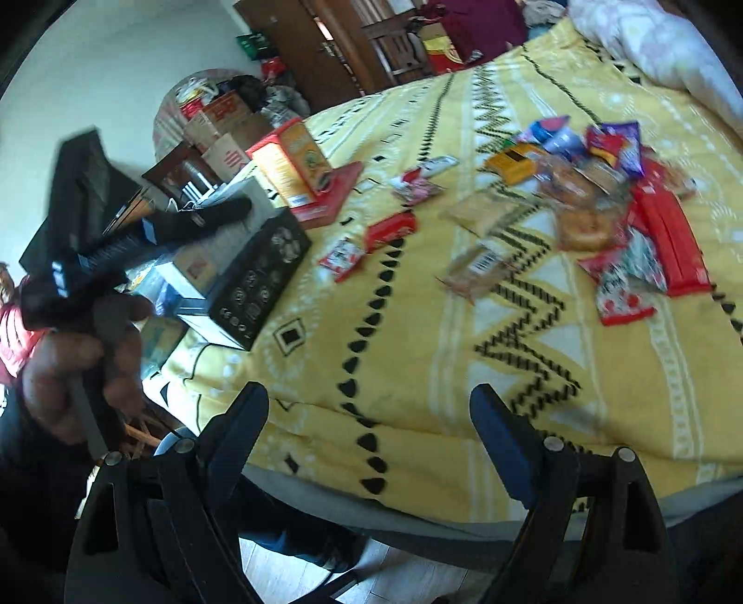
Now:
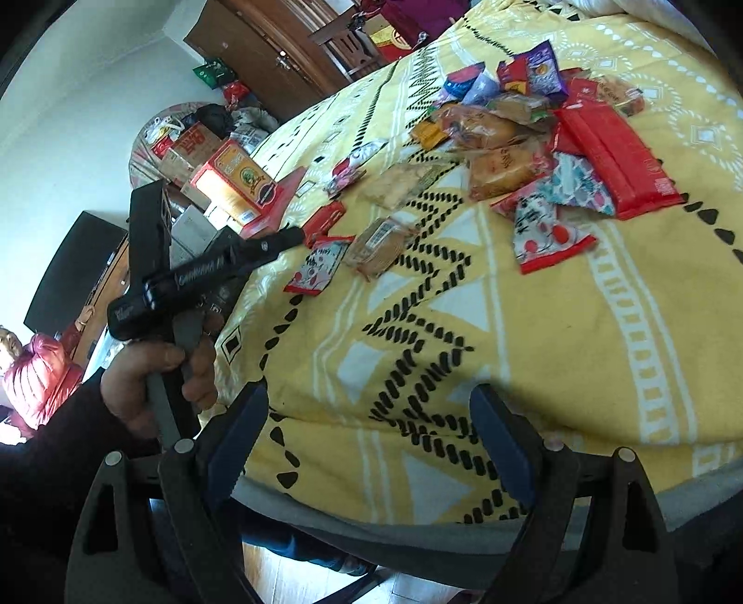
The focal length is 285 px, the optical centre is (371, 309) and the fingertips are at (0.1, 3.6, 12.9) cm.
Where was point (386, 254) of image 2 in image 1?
[488, 282]
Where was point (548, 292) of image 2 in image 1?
[623, 345]
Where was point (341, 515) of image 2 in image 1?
[436, 518]
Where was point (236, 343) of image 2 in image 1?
[296, 336]
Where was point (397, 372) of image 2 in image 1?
[523, 394]
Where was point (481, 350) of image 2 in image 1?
[583, 384]
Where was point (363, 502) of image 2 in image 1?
[464, 504]
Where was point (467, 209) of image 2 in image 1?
[554, 257]
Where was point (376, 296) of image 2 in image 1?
[479, 319]
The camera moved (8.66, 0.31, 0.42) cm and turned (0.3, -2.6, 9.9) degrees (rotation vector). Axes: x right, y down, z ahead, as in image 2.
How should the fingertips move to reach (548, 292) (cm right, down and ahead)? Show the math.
Match in image 1: (623, 345)
Lens distortion: too large to triangulate
Depth by eye ≈ 11.8 cm
Right of the camera ≈ 8.6 cm
Down from the camera ≈ -0.8 cm
From the fingertips = (right, down, depth) - fingertips = (8.6, -0.8, 11.8) - (0.1, 3.6, 12.9) = (8.5, -4.4, -1.1) cm
Between the fingers? no
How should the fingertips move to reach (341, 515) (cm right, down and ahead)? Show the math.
Match in image 1: (436, 518)
Lens distortion: too large to triangulate
Depth by eye ≈ 13.0 cm
Right of the camera ≈ -1.7 cm
Down from the camera ≈ 11.8 cm
From the fingertips = (right, down, depth) - fingertips = (-1.7, 11.8, 13.0) - (0.1, 3.6, 12.9) = (-1.8, 8.2, 0.1) cm
Between the fingers? no
